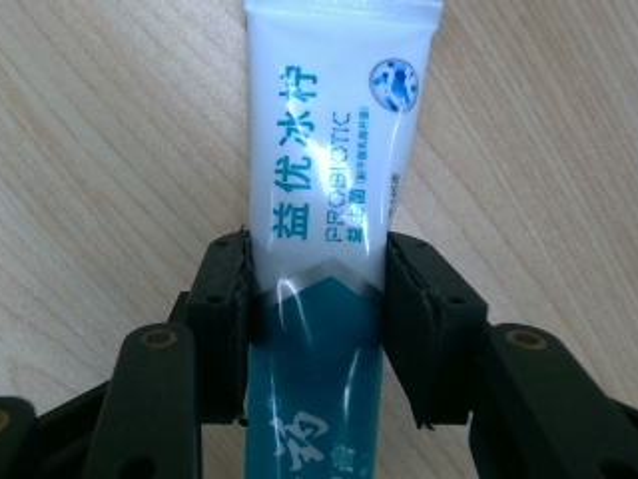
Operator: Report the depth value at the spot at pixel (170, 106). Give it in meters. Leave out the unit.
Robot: 0.104
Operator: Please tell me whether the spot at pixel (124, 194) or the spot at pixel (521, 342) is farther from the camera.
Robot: spot at pixel (124, 194)
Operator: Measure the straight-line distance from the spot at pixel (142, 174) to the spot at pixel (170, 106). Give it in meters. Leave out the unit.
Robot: 0.018
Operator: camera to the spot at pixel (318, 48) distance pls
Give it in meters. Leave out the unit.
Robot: 0.085
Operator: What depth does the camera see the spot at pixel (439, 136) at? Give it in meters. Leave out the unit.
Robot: 0.115
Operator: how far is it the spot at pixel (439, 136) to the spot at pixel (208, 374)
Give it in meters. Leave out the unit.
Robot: 0.083
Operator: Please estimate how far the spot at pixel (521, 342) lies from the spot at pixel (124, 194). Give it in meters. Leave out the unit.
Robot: 0.091
